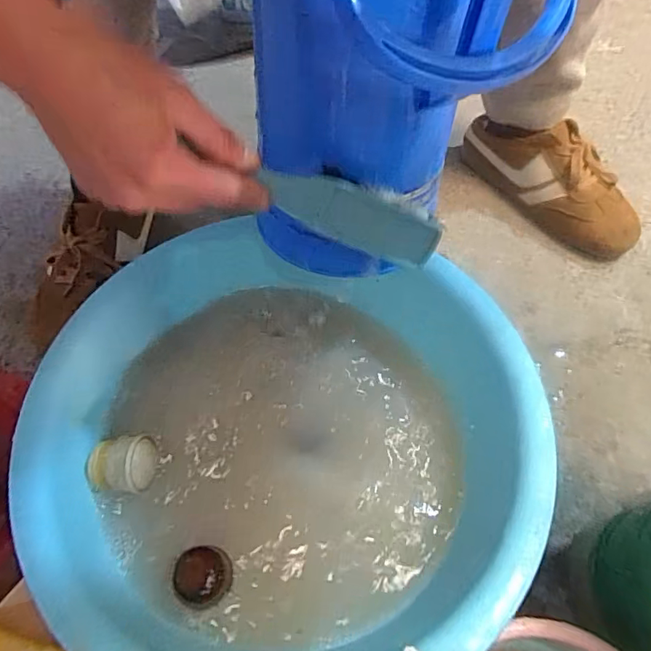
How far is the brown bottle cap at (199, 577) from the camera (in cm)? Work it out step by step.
Edge pixels: (202, 545), (202, 609)
Actual size ≈ 4.5 cm
Apparent size = 609 - 545 = 64 px
Focal length ≈ 490 px
Depth = focal length * actual size / apparent size = 490 * 4.5 / 64 = 34.5 cm
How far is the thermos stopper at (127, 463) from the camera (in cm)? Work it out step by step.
Edge pixels: (86, 463), (158, 463)
Actual size ≈ 5.5 cm
Apparent size = 158 - 86 = 72 px
Depth = focal length * actual size / apparent size = 490 * 5.5 / 72 = 37.4 cm
